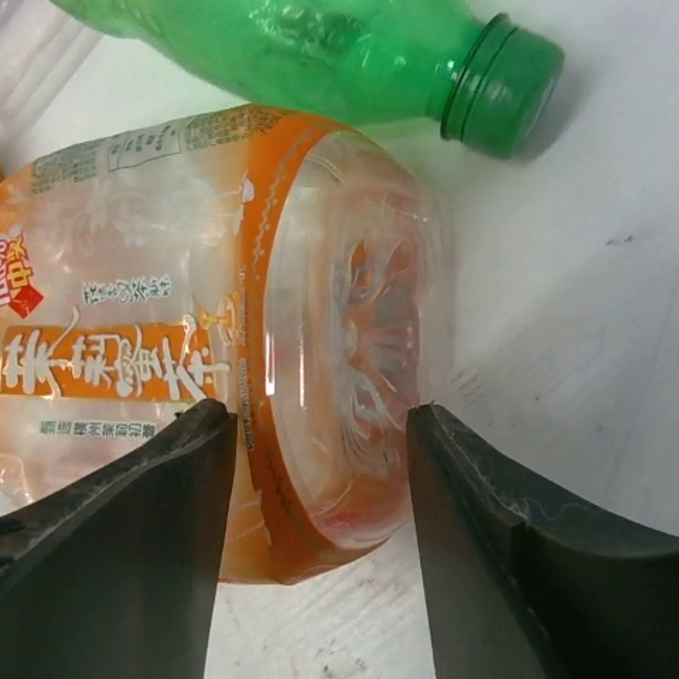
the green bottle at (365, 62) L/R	right
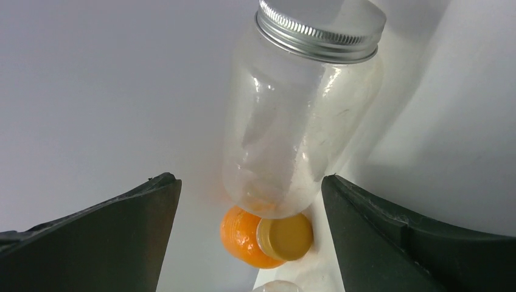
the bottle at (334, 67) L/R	right
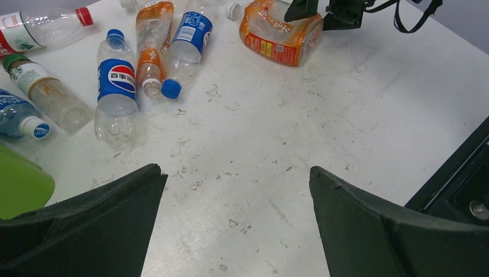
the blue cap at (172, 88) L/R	left
